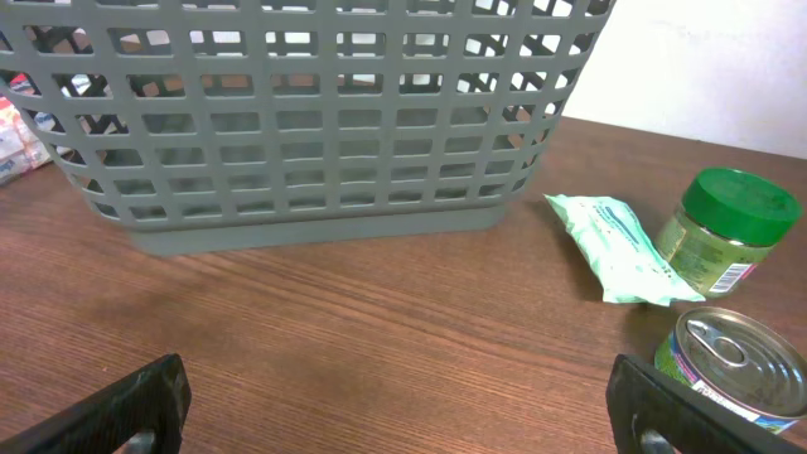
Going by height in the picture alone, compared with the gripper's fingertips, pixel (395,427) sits lower.
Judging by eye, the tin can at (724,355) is 10 in from the camera.
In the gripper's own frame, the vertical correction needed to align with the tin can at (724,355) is 4 in down.
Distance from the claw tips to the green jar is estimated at 12 in.
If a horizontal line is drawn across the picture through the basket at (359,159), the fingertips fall below it.
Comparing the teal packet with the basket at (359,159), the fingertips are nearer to the basket.
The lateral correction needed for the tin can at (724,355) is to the right.
